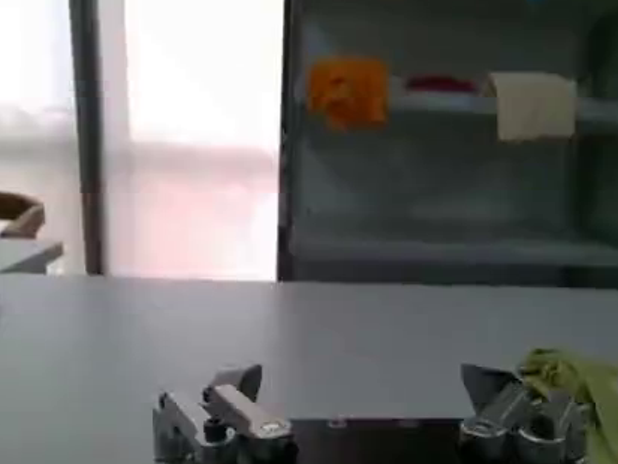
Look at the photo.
### Tell me the distance from the viewpoint to the point at <582, 216>.
[A] 7.6 feet
[B] 4.9 feet
[B] 4.9 feet

### How far away does the point at <39, 439> sit from the point where this was shot?
[A] 7.5 feet
[B] 3.8 feet
[C] 1.0 feet
[D] 2.0 feet
[C] 1.0 feet

### Range to the point at <478, 108>?
[A] 3.8 feet
[B] 6.1 feet
[C] 9.8 feet
[A] 3.8 feet

### Determine whether the point at <301, 286> is located at a distance greater than 1 foot from the camera.
[A] No
[B] Yes
[B] Yes

### How far is the point at <422, 246> from me, looking through this camera?
[A] 4.0 feet
[B] 8.6 feet
[A] 4.0 feet

